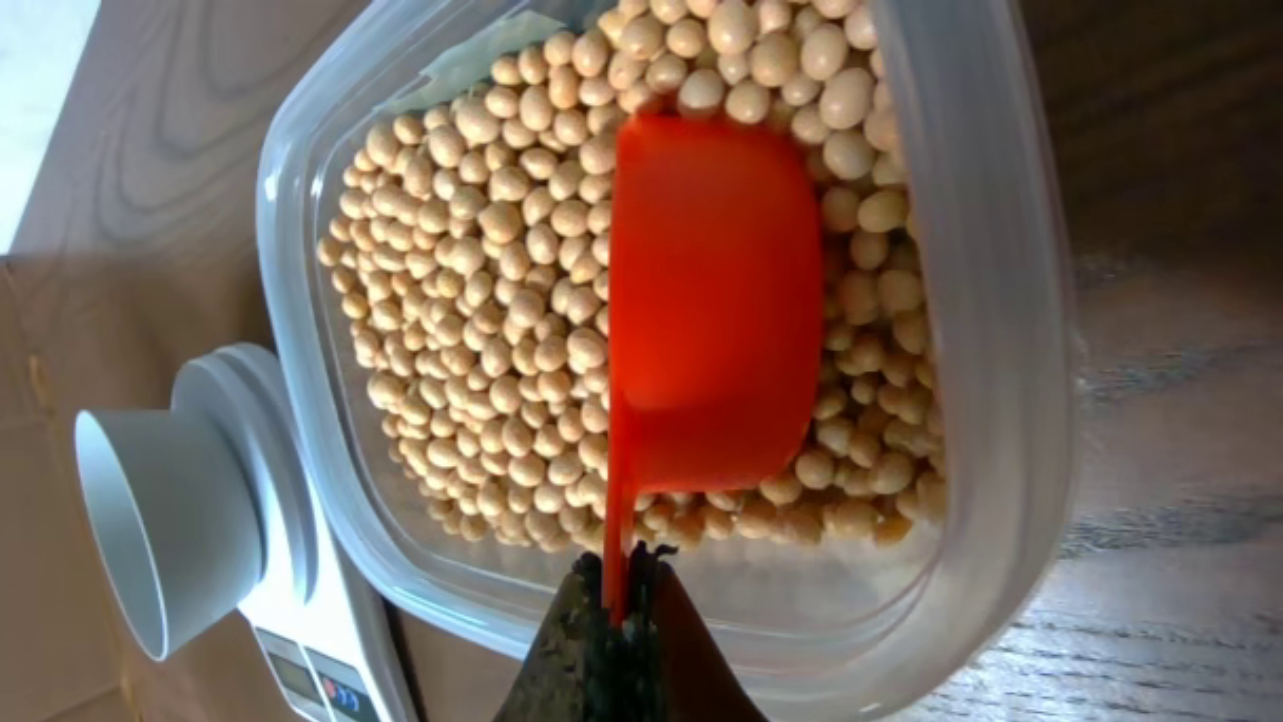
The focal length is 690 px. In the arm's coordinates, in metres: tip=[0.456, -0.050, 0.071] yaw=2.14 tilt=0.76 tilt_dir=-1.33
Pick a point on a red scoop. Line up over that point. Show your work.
Red scoop: at (718, 260)
Where the gripper would land: (751, 534)
Error right in the image ~ 0.003 m
Error up in the image ~ 0.050 m
Image right, in the arm's axes = (cos(yaw), sin(yaw)) = (cos(2.14), sin(2.14)) = (-0.539, 0.842)
Image up, in the arm's axes = (-sin(yaw), cos(yaw)) = (-0.842, -0.539)
Move = error right * image right + error up * image up = 0.003 * (-0.539, 0.842) + 0.050 * (-0.842, -0.539) = (-0.044, -0.024) m
Target = tip + move = (0.456, -0.050) + (-0.044, -0.024) = (0.412, -0.074) m
Length of the move = sqrt((-0.044)**2 + (-0.024)**2) = 0.050 m
Lined up already (within 0.02 m)? 0.050 >= 0.02, so no
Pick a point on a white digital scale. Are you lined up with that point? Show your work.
White digital scale: at (309, 602)
Where the gripper would land: (751, 534)
Error right in the image ~ -0.258 m
Error up in the image ~ -0.126 m
Image right, in the arm's axes = (cos(yaw), sin(yaw)) = (cos(2.14), sin(2.14)) = (-0.539, 0.842)
Image up, in the arm's axes = (-sin(yaw), cos(yaw)) = (-0.842, -0.539)
Move = error right * image right + error up * image up = -0.258 * (-0.539, 0.842) + (-0.126) * (-0.842, -0.539) = (0.245, -0.149) m
Target = tip + move = (0.456, -0.050) + (0.245, -0.149) = (0.701, -0.199) m
Length of the move = sqrt(0.245**2 + (-0.149)**2) = 0.287 m
Lined up (within 0.02 m)? 0.287 >= 0.02, so no
